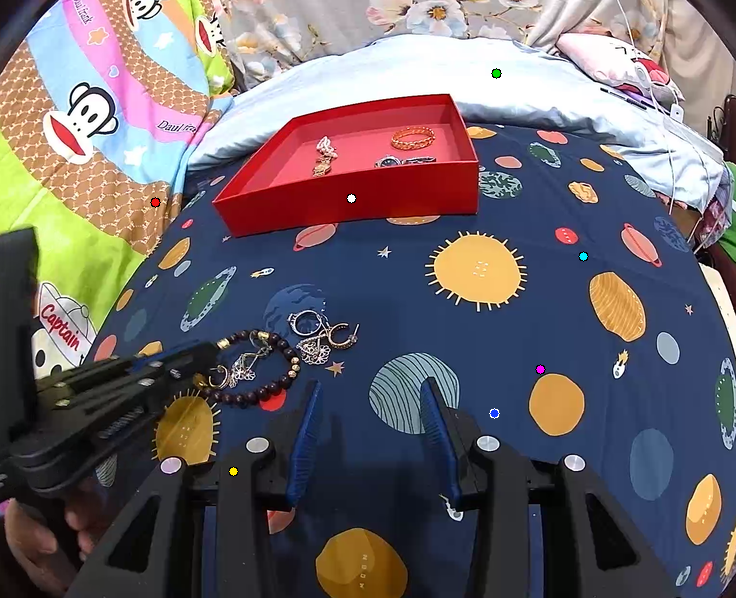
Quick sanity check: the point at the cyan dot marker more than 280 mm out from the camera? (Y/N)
N
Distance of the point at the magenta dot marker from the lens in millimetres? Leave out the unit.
145
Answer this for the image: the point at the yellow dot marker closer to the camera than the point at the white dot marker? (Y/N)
Y
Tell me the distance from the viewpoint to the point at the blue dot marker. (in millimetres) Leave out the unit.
138
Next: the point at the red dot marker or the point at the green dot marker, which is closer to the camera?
point at the red dot marker
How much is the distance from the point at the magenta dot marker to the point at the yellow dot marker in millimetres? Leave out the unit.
156
